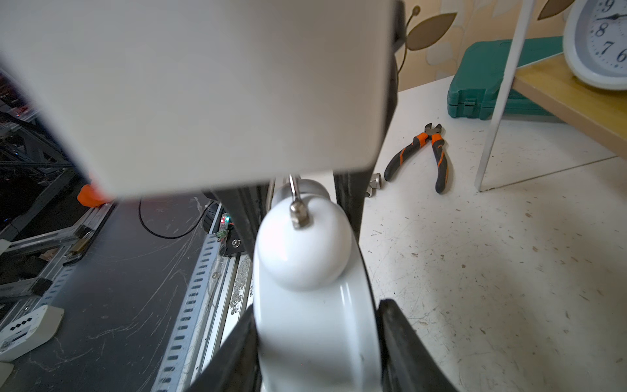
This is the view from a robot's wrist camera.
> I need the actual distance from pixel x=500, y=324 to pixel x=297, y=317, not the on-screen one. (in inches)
roughly 10.0 in
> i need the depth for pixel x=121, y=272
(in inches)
Approximately 16.7 in.
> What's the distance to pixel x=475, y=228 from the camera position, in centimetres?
The camera is 28.6 cm from pixel x=475, y=228.
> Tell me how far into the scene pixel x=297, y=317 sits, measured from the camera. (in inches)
Close to 3.2 in.
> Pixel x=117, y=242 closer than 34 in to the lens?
yep
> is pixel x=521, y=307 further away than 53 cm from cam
nope
